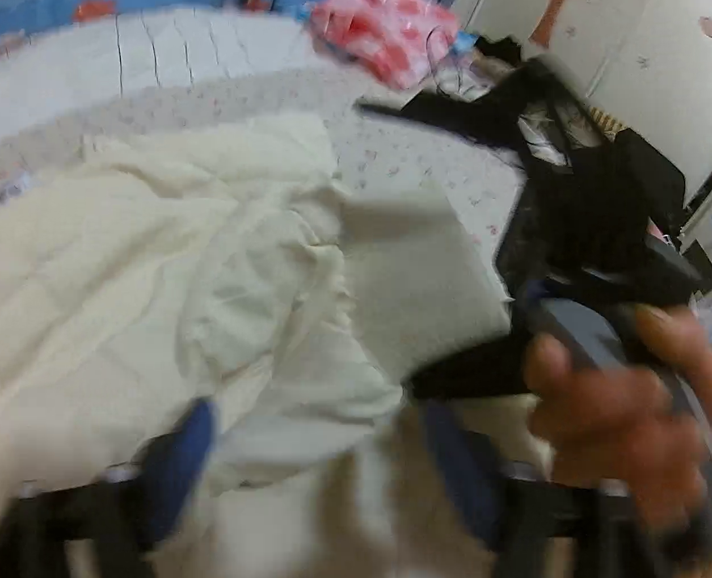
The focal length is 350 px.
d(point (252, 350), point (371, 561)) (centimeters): 11.5
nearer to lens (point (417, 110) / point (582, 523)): point (582, 523)
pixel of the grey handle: (597, 332)
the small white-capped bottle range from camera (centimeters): Not in this picture
